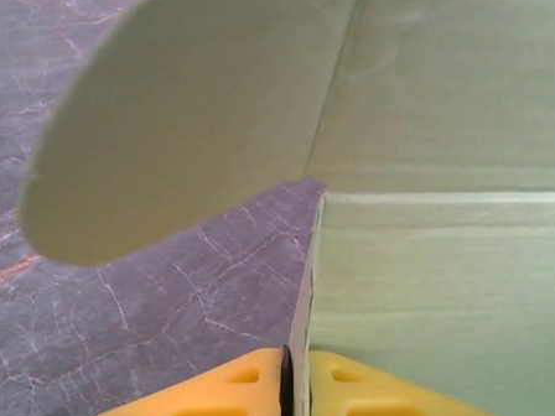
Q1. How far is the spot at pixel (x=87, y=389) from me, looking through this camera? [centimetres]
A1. approx. 17.0 centimetres

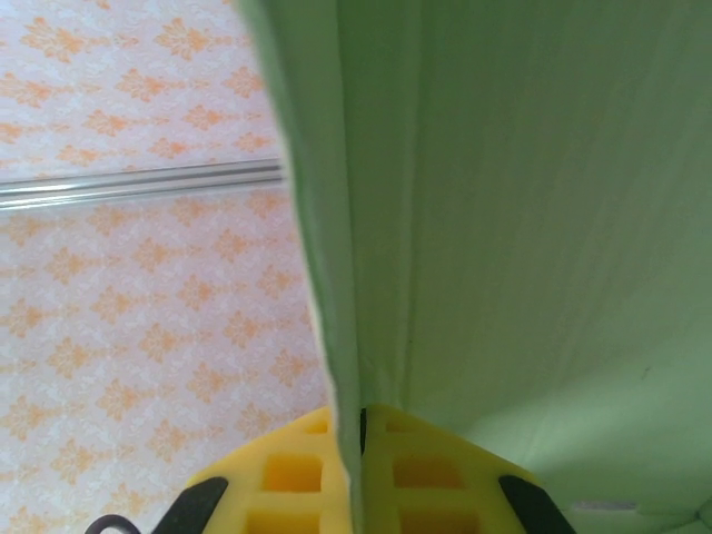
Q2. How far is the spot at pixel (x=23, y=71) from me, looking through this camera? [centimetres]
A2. approx. 46.7 centimetres

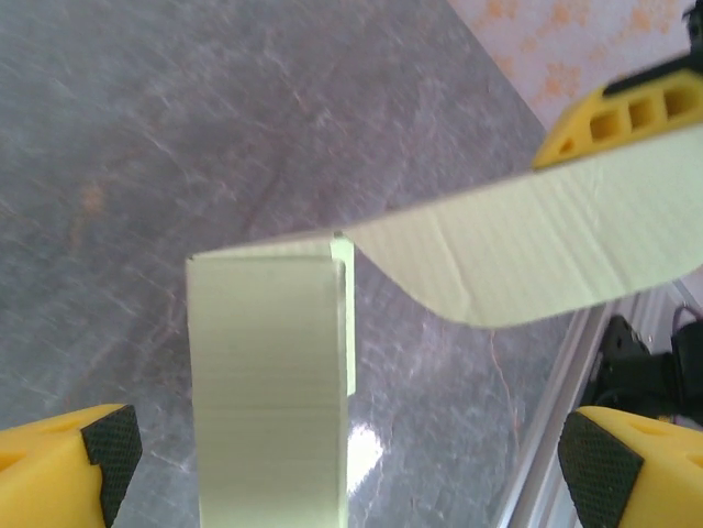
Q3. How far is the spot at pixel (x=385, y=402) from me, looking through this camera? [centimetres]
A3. approx. 31.7 centimetres

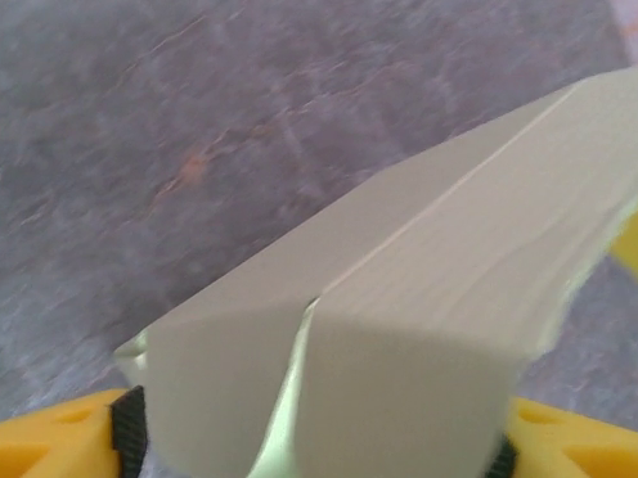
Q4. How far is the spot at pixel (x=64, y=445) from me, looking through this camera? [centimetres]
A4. approx. 6.9 centimetres

